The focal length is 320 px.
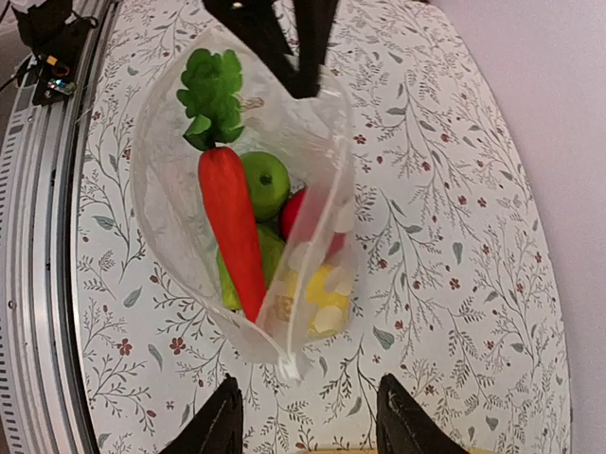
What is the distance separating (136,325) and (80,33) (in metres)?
0.496

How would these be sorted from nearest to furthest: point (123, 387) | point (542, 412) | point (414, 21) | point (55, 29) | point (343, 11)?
point (123, 387)
point (55, 29)
point (542, 412)
point (343, 11)
point (414, 21)

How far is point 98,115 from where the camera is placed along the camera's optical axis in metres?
0.374

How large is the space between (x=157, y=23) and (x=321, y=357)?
57.7cm

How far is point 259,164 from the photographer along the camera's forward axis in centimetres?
28.7

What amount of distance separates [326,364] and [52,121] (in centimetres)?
50.4

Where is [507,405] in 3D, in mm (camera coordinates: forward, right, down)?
(355, 295, 263)

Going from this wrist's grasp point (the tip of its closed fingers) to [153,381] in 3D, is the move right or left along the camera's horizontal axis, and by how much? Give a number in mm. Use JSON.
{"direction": "left", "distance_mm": 165}

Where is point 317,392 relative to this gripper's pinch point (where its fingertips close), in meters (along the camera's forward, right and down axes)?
(0.232, 0.013, 0.134)

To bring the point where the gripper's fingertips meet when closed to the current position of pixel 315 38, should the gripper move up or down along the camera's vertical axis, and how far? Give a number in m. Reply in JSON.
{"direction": "up", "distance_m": 0.144}

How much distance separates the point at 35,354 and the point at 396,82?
2.133 feet

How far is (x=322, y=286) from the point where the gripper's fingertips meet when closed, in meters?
0.182

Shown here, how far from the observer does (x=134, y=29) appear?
1.418 ft

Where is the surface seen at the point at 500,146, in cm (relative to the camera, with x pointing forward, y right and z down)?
(49.1, 34.9, -14.1)

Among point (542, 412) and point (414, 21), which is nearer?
point (542, 412)

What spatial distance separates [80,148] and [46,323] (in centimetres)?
23.4

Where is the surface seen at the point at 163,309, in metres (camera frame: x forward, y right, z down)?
(0.323, -0.155, 0.093)

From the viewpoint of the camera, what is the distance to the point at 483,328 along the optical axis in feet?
1.257

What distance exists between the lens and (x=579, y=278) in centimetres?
39.6

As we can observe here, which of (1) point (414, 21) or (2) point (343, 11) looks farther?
(1) point (414, 21)

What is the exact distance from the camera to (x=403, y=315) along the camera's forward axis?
0.370m

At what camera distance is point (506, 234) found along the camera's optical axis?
1.431 feet

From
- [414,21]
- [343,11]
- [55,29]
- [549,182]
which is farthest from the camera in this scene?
[414,21]

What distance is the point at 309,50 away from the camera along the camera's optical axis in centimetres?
14.7

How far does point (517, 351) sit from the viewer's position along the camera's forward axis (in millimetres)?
382

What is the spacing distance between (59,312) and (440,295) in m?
0.475

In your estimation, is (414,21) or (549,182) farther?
(414,21)
